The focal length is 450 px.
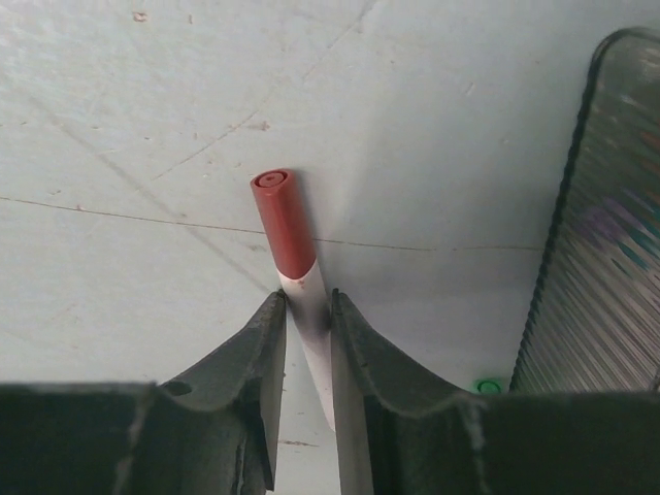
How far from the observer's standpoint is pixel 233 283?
14.4 centimetres

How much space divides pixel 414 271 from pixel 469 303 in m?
0.03

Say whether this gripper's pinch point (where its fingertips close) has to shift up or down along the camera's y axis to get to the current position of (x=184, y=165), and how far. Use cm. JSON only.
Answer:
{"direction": "up", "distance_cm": 3.9}

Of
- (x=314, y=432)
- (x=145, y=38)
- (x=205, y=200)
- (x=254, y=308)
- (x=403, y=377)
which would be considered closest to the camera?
(x=403, y=377)

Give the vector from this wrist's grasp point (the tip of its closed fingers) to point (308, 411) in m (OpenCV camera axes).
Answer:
(-0.001, 0.053, 0.040)

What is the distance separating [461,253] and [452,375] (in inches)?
2.49

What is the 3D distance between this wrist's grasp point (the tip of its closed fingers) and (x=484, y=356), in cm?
7.9

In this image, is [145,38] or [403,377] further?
[145,38]

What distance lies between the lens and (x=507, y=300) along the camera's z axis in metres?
0.16

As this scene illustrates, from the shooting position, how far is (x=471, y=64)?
111 millimetres

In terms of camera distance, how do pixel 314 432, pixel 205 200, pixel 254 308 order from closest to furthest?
pixel 205 200
pixel 254 308
pixel 314 432

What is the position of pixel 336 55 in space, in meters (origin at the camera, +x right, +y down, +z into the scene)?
(0.001, -0.046, 0.107)

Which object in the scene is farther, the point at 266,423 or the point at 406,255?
the point at 406,255

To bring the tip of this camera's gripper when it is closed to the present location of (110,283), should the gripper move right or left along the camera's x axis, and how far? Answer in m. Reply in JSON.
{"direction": "left", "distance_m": 0.063}

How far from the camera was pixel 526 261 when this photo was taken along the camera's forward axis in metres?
0.15

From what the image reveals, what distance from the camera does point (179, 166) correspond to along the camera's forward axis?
11.9 cm

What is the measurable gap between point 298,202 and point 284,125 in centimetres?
2.2

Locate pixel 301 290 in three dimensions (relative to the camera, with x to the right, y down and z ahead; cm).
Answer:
(-0.9, 1.3, 13.9)

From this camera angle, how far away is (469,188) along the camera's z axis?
0.433 ft

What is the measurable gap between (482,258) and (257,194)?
0.08 metres

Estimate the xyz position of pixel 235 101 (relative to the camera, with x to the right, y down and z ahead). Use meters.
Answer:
(-0.024, -0.037, 0.110)

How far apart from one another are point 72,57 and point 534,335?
0.16 meters

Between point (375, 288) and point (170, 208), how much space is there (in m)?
0.07

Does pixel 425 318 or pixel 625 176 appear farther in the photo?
pixel 425 318

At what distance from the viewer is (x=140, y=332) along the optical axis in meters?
0.15

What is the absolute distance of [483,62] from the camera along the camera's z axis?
111mm

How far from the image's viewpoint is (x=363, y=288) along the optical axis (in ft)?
0.49
